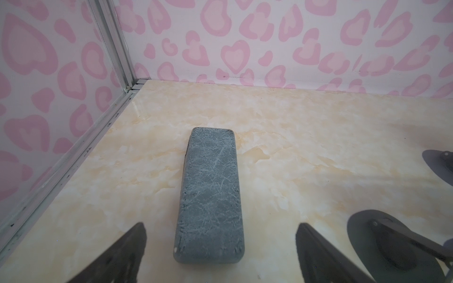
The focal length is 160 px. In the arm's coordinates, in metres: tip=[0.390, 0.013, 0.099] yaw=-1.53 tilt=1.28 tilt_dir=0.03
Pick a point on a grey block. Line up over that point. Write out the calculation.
Grey block: pixel (210, 228)
Where the gripper would land: (216, 261)
Error right in the picture ≈ -0.006 m
Error up in the picture ≈ 0.024 m
Picture right, in the arm's axes = (cos(yaw), sin(yaw)) = (cos(-1.53), sin(-1.53)) = (0.041, -0.999)
Picture up, in the arm's axes = (-sin(yaw), cos(yaw)) = (0.999, 0.041)
Move = error right × picture right + error up × picture up = -0.006 × (0.041, -0.999) + 0.024 × (0.999, 0.041) = (0.024, 0.007) m
New position = tip + move = (0.390, 0.013) + (0.024, 0.007) = (0.414, 0.020) m
Length of the move = √(0.024² + 0.007²) = 0.025 m
Lined up before the move (within 0.02 m)? 0.025 ≥ 0.02, so no
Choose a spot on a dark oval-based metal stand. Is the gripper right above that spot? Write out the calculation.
Dark oval-based metal stand: pixel (357, 227)
Where the gripper would land: (216, 261)
Error right in the picture ≈ 0.168 m
Error up in the picture ≈ 0.036 m
Picture right, in the arm's axes = (cos(yaw), sin(yaw)) = (cos(-1.53), sin(-1.53)) = (0.041, -0.999)
Picture up, in the arm's axes = (-sin(yaw), cos(yaw)) = (0.999, 0.041)
Move = error right × picture right + error up × picture up = 0.168 × (0.041, -0.999) + 0.036 × (0.999, 0.041) = (0.043, -0.166) m
New position = tip + move = (0.390, 0.013) + (0.043, -0.166) = (0.433, -0.153) m
Length of the move = √(0.043² + (-0.166)²) = 0.171 m
Lined up (within 0.02 m)? 0.171 ≥ 0.02, so no
